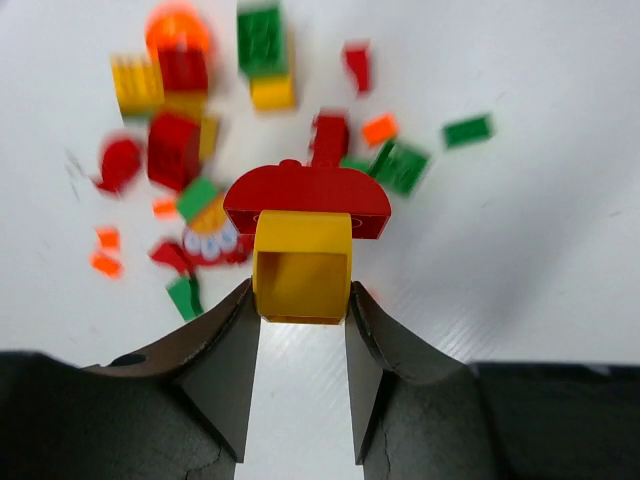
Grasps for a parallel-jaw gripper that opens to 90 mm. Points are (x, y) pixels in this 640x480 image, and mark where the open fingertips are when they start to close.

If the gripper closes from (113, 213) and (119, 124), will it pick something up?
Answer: Yes

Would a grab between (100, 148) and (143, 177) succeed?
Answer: Yes

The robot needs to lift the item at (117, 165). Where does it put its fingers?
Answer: [[95, 151], [147, 180]]

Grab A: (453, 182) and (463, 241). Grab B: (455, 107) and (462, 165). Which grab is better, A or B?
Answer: B

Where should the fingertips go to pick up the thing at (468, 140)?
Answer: [[458, 109], [471, 161]]

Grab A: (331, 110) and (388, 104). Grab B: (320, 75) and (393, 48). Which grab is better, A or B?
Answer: B

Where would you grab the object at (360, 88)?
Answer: [[332, 79], [384, 68]]

